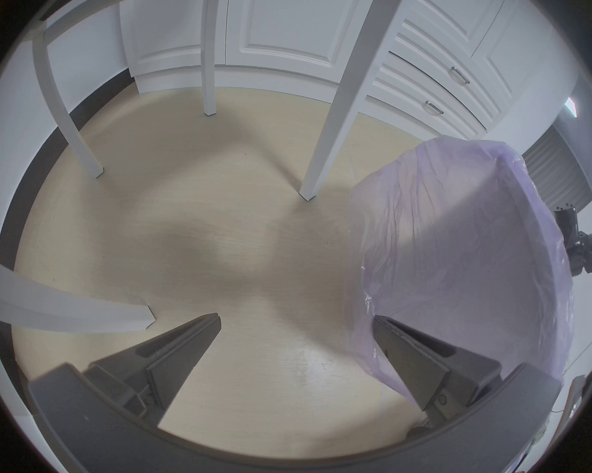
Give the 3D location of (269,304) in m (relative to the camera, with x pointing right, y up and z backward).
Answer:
(-0.036, -0.094, -0.220)

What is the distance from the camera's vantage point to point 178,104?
0.370m

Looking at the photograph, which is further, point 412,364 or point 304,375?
point 304,375

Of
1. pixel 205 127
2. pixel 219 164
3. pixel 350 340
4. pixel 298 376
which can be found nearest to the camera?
pixel 298 376

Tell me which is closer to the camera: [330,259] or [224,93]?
[330,259]

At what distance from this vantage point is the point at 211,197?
0.266 m

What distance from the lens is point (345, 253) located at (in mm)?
279

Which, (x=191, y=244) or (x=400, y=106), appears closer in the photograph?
(x=191, y=244)

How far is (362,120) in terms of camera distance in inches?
20.81

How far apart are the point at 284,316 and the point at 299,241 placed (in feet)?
0.387

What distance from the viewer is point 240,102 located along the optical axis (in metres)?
0.416

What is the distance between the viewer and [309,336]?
212 millimetres

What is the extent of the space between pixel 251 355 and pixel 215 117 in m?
0.535

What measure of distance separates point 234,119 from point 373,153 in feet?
1.323

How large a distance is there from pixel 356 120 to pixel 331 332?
0.658 meters

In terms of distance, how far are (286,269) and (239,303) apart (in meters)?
0.082

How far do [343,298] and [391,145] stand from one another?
21.83 inches

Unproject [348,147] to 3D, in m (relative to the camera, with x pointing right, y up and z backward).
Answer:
(0.146, 0.246, -0.417)

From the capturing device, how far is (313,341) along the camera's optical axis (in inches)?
8.26

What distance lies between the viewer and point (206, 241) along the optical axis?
234 mm

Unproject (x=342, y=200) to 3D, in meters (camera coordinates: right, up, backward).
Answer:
(0.093, 0.074, -0.328)

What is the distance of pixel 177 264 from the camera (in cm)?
21.0

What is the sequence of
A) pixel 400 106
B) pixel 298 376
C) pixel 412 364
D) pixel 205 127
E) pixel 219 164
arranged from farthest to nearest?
1. pixel 400 106
2. pixel 205 127
3. pixel 219 164
4. pixel 298 376
5. pixel 412 364
